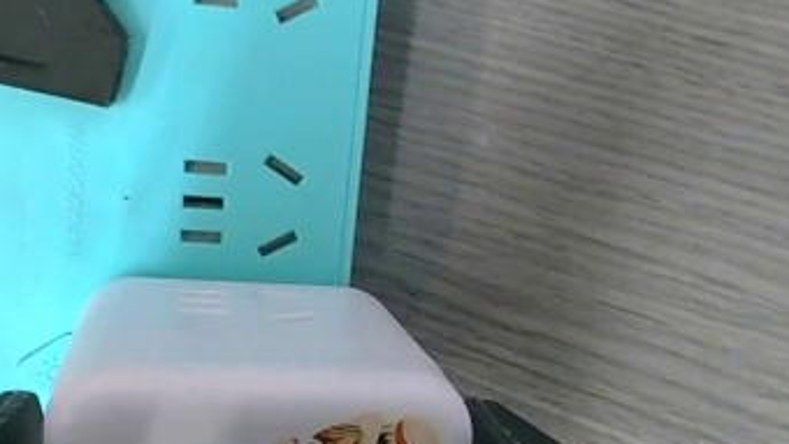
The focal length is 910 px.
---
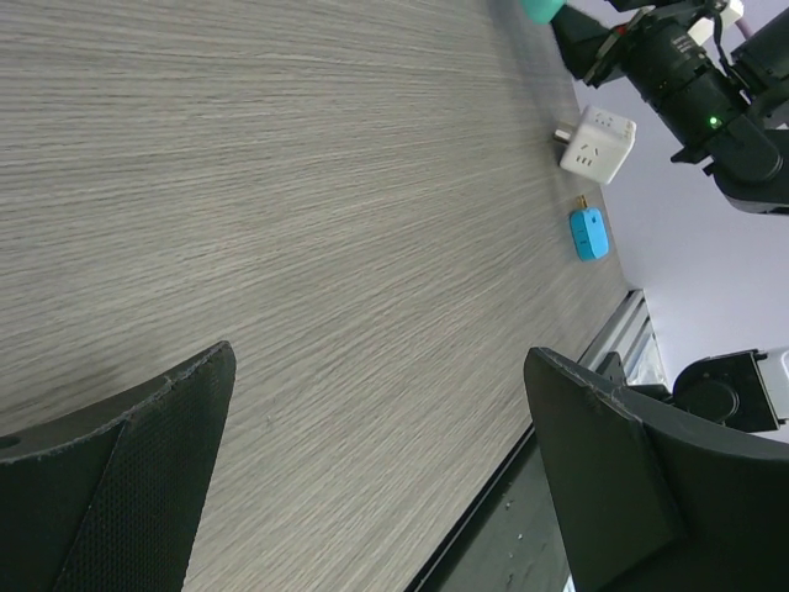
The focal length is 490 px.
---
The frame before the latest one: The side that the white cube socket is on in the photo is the left.
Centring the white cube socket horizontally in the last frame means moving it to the left.
